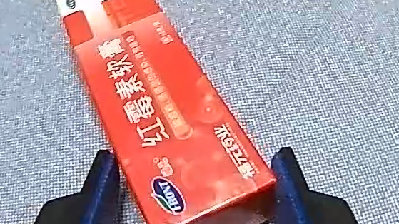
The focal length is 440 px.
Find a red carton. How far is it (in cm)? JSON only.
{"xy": [166, 117], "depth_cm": 11.9}
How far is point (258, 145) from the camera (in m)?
0.142
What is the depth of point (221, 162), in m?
0.108
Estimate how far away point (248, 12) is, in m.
0.182
